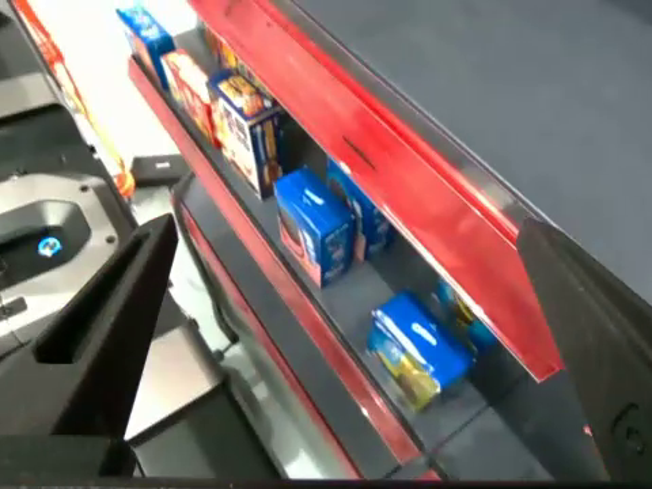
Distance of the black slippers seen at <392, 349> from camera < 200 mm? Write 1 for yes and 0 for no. I can't spot any black slippers.
